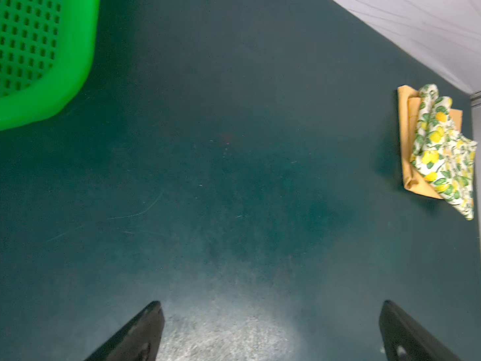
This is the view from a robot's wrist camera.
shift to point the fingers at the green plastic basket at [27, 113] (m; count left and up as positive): (+0.149, +0.068)
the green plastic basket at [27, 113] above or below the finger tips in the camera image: above
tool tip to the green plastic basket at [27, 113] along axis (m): 0.083
